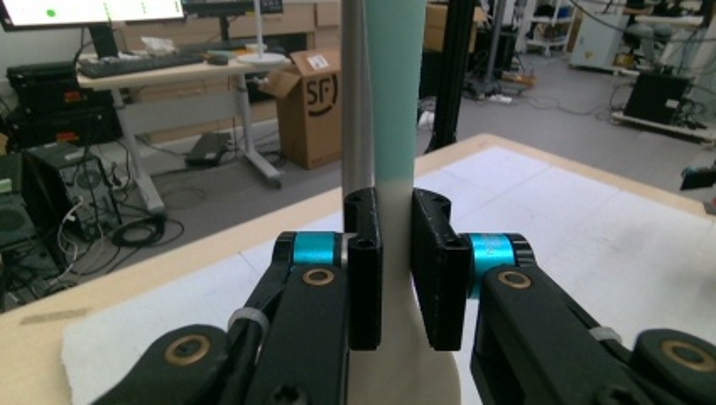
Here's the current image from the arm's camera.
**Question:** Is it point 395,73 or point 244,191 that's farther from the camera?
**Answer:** point 244,191

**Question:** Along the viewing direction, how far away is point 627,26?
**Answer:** roughly 4.42 metres

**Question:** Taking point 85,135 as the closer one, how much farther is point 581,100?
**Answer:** roughly 1.30 metres

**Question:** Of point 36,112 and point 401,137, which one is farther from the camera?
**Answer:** point 36,112

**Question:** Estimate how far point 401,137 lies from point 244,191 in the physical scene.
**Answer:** roughly 1.86 metres

